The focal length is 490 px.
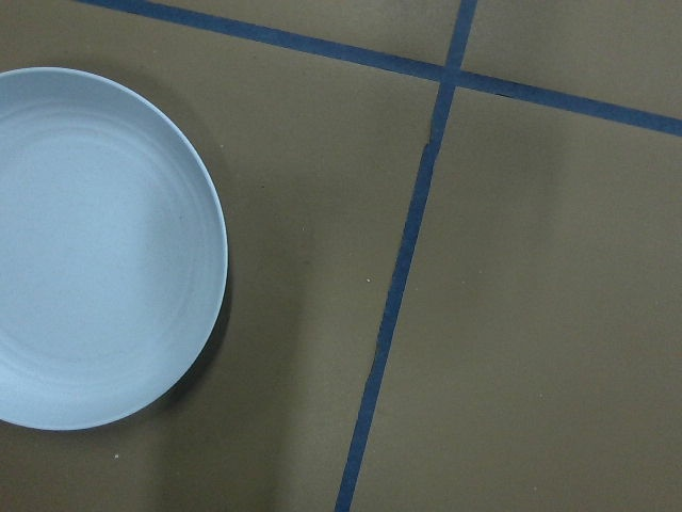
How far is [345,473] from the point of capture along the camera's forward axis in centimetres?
33.6

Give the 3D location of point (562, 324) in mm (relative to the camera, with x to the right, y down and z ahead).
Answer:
(144, 46, 323)

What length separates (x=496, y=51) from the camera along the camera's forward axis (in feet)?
1.029

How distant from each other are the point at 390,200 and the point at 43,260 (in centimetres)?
23.5

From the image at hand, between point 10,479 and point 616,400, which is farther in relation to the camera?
point 10,479

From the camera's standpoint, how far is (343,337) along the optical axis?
1.082 feet

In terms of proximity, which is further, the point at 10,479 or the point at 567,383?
the point at 10,479

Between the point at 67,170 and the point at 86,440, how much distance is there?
186 millimetres

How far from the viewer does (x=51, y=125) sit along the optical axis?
0.318 metres

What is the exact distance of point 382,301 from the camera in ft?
1.074

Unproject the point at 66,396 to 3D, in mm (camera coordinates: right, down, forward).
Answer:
(-183, 94, 326)

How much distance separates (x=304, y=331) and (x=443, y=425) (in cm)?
11.3

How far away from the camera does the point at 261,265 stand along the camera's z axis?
0.330 metres

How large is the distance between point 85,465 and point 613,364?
36.6 centimetres

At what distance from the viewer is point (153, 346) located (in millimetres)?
327

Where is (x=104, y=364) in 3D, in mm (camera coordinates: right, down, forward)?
(-159, 74, 330)

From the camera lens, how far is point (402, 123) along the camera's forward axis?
0.319 metres

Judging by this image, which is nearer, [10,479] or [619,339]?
[619,339]

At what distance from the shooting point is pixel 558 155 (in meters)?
0.316

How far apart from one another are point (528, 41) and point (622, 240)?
0.142 metres

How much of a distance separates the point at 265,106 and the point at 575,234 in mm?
218
